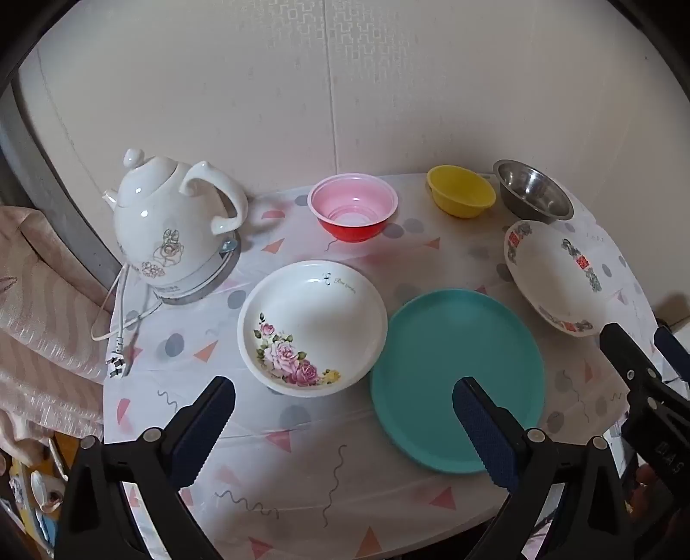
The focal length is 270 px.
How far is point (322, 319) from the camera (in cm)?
30.0
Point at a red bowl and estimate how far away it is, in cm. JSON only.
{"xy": [353, 206], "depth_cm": 40.2}
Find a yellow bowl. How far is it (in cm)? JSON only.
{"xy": [461, 193], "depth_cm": 42.2}
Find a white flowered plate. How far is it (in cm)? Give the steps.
Position in the image: (312, 325)
Edges: (237, 328), (387, 328)
Size in the image = 387 − 237 = 150 px
Actual size ≈ 16.1 cm
Distance from the camera = focal length × actual size / size in the image = 270 × 16.1 / 150 = 29.0 cm
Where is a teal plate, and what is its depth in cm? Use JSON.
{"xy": [446, 335], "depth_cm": 28.3}
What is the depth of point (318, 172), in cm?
42.1
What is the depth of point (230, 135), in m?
0.311
